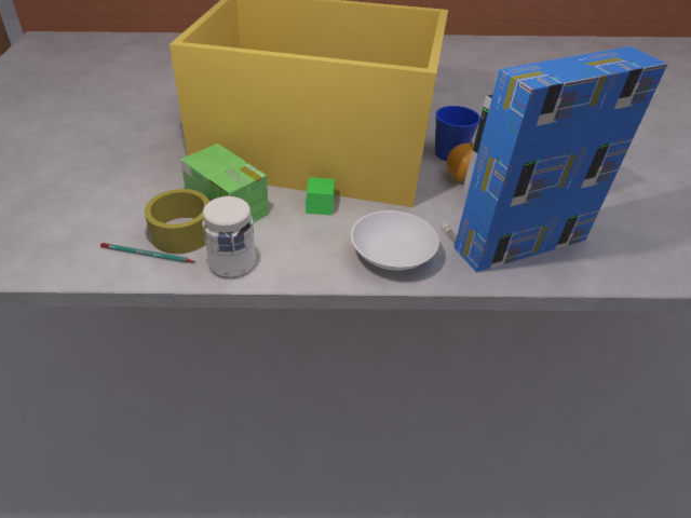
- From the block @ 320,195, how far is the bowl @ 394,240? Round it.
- 0.13 metres
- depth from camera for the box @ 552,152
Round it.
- 0.67 metres
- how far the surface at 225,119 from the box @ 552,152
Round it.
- 0.47 metres
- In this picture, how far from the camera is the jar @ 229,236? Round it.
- 0.68 metres
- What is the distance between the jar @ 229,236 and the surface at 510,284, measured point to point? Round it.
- 0.38 metres
